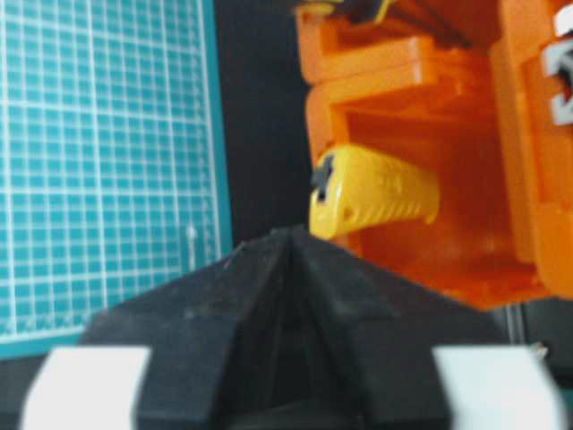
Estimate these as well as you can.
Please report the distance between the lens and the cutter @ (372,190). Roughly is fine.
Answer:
I'd estimate 24 cm.
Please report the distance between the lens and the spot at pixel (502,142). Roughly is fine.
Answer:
I'd estimate 21 cm.
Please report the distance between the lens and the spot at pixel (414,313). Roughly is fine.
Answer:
I'd estimate 9 cm.
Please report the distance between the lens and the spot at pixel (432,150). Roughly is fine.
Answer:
I'd estimate 34 cm.
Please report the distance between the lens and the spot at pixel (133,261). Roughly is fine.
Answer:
I'd estimate 35 cm.
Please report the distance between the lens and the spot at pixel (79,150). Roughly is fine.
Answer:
I'd estimate 34 cm.
